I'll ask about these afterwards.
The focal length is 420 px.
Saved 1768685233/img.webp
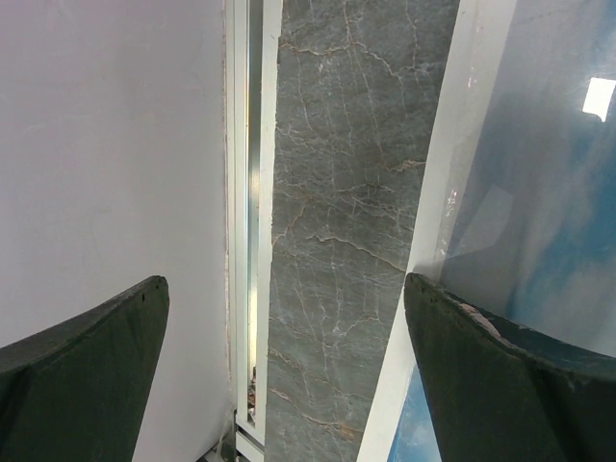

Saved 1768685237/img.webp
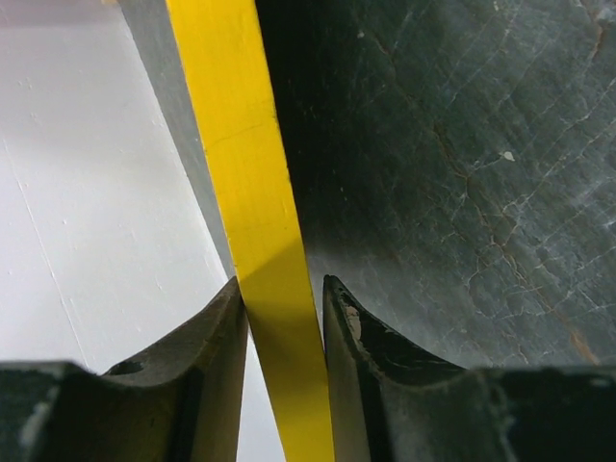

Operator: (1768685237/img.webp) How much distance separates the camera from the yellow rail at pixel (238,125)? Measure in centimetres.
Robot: approximately 11 cm
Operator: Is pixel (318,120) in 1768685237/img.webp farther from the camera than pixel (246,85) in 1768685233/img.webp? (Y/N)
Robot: Y
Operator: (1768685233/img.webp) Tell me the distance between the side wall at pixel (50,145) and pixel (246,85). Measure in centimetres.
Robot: approximately 9 cm
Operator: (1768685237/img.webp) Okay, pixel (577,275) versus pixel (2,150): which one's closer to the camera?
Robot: pixel (577,275)
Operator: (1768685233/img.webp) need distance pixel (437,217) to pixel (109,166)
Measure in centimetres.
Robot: approximately 16 cm
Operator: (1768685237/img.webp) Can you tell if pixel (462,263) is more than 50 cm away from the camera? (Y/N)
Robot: N
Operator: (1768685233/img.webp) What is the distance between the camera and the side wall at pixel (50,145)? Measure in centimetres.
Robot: approximately 18 cm
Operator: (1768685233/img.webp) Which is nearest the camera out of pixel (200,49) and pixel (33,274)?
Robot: pixel (33,274)
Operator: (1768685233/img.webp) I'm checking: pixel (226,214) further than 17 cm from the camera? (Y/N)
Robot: Y
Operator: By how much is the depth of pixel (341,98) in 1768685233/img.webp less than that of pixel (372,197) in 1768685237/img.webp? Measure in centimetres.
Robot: 12 cm
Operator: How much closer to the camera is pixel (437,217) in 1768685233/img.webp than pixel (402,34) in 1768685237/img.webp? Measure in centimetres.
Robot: 6 cm
